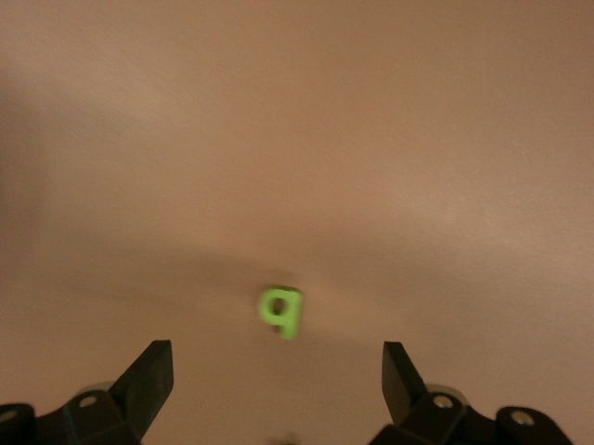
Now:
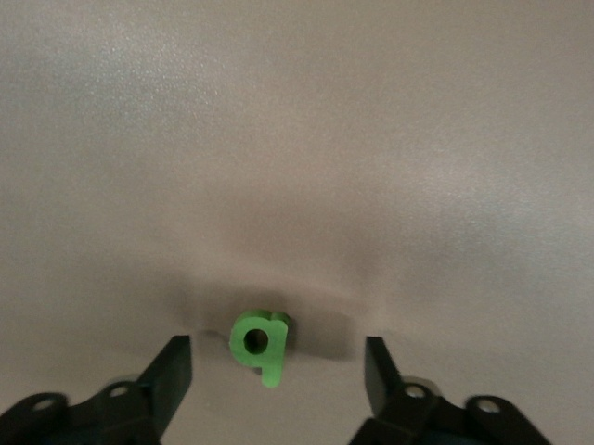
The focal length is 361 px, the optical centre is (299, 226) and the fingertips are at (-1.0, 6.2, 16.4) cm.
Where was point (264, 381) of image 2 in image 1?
[283, 335]
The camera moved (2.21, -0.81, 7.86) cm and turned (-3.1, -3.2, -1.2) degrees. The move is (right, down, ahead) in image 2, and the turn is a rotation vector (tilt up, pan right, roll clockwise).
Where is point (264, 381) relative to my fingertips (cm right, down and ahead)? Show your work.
In image 1: (283, 335)
Lens distortion: small
Corrected for the turn = (283, 335) rotated by (3.1, 3.2, 1.2) degrees = (301, 314)
Parallax in y = 314 - 381 = -67 px
Pixels from centre = 314 - 226 = 88 px
Depth = (focal length × move down - pixels from centre × move ahead) / parallax = (361 × (-0.81) - 88 × 7.86) / (-67) = (-292.41 - 691.68) / (-67) = -984.09 / (-67) = 14.7 cm
Right of the camera = (x - centre x) × depth / focal length = (264 - 299) × 14.7 / 361 = -1.4 cm
Down from the camera = (y - centre y) × depth / focal length = (381 - 226) × 14.7 / 361 = 6.3 cm
Offset = (right, down, depth) - fingertips = (-1.4, 6.3, 14.7) - (-1.0, 6.2, 16.4) = (-0.4, 0.1, -1.7) cm
Between the fingers? yes
